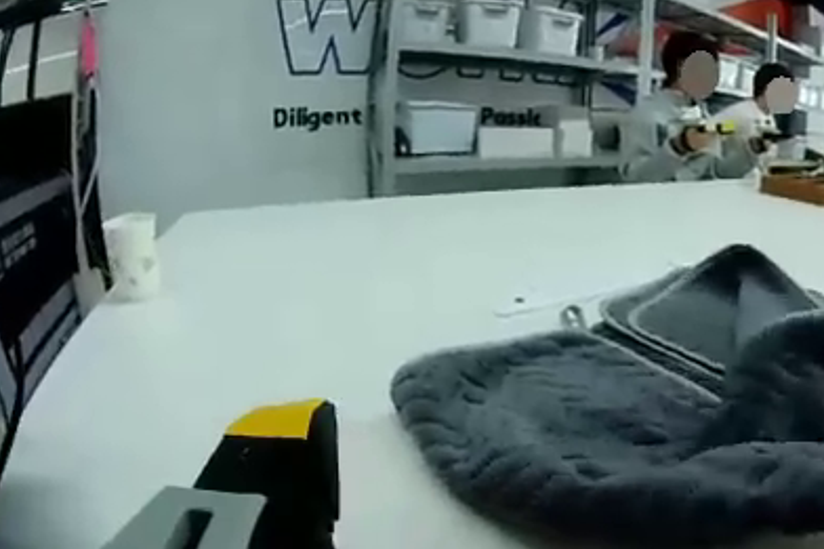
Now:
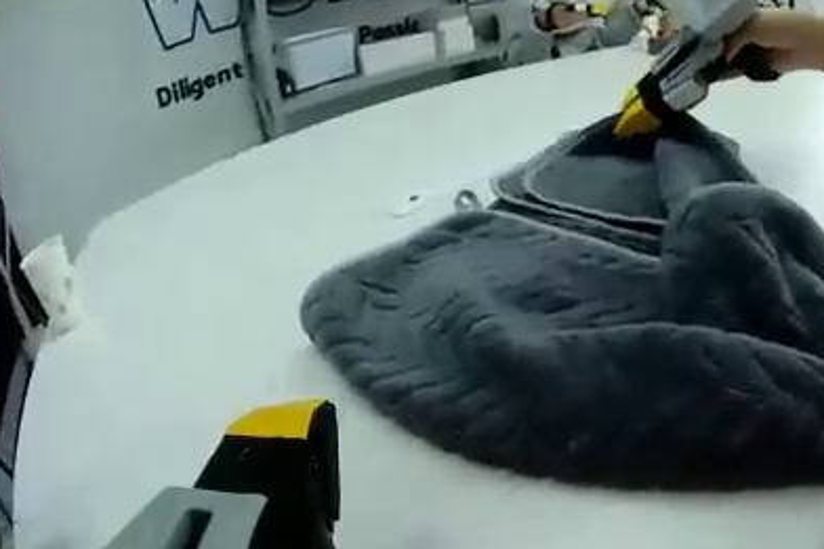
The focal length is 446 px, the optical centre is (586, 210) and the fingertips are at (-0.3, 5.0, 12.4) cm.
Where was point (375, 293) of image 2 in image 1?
[469, 385]
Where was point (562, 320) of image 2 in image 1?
[648, 453]
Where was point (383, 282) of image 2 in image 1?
[479, 377]
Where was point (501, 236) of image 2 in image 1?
[602, 361]
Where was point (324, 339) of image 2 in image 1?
[411, 414]
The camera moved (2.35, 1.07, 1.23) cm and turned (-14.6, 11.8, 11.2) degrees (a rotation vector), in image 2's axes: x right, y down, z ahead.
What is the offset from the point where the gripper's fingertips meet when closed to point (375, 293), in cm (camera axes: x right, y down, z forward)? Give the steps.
In image 1: (469, 385)
Lens distortion: too large to triangulate
Estimated depth ≈ 23.4 cm
Right of the camera ≈ -12.2 cm
Down from the camera ≈ 4.8 cm
From the fingertips = (right, down, depth) - fingertips = (-12.2, 4.8, 23.4) - (-0.3, 5.0, 12.4) = (-11.9, -0.2, 11.0) cm
Between the fingers? no
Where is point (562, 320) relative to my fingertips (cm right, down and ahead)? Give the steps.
In image 1: (648, 453)
Lens distortion: too large to triangulate
Estimated depth ≈ 21.8 cm
Right of the camera = (x - centre x) · depth / focal length = (562 - 586) · 21.8 / 446 = -1.2 cm
Down from the camera = (y - centre y) · depth / focal length = (320 - 210) · 21.8 / 446 = 5.4 cm
From the fingertips = (right, down, depth) - fingertips = (-1.2, 5.4, 21.8) - (-0.3, 5.0, 12.4) = (-0.9, 0.4, 9.4) cm
Between the fingers? no
